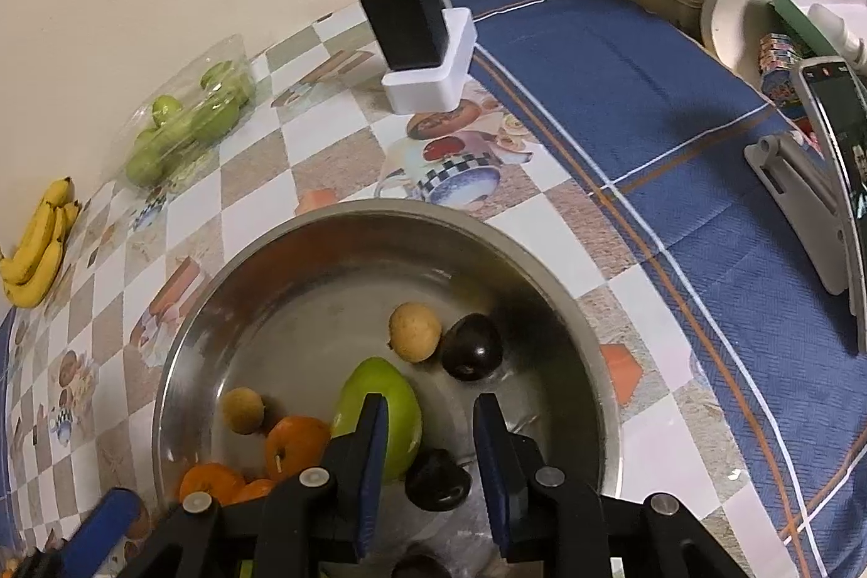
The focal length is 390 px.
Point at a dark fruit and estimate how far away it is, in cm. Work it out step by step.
Pixel: (472, 346)
Opposite edges: (443, 365), (499, 332)
Apparent size = √((499 − 443)² + (365 − 332)²) = 65 px
Real size ≈ 2.8 cm
Depth = focal length × real size / apparent size = 390 × 2.8 / 65 = 16.8 cm
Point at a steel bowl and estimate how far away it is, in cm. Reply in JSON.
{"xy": [297, 309], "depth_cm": 20.9}
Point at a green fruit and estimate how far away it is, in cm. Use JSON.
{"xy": [374, 374], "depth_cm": 15.3}
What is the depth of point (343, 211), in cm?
18.7
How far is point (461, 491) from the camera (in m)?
0.141
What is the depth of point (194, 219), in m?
0.273
